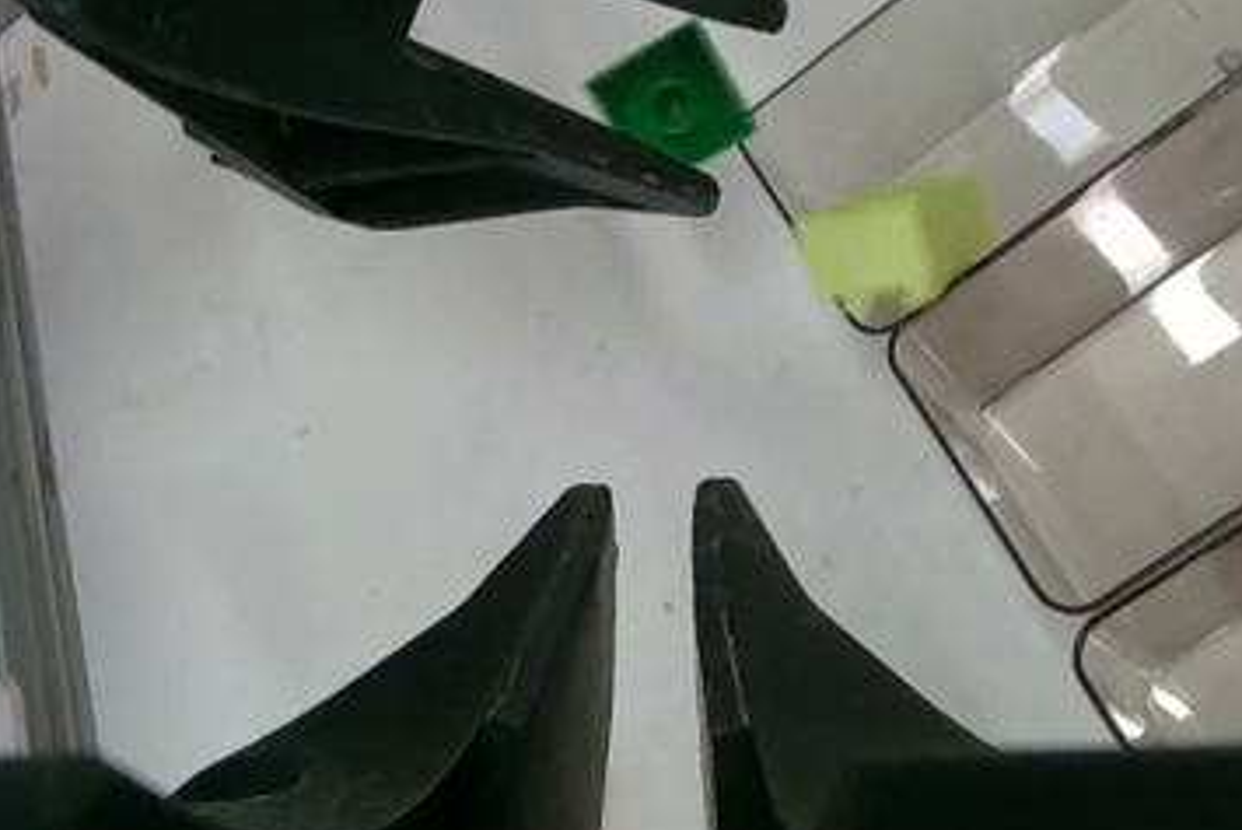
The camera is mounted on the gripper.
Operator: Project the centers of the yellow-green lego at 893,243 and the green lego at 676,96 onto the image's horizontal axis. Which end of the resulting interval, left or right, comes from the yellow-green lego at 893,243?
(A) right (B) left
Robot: (A) right
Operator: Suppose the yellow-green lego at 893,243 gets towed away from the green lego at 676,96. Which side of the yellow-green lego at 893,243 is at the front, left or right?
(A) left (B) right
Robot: (B) right
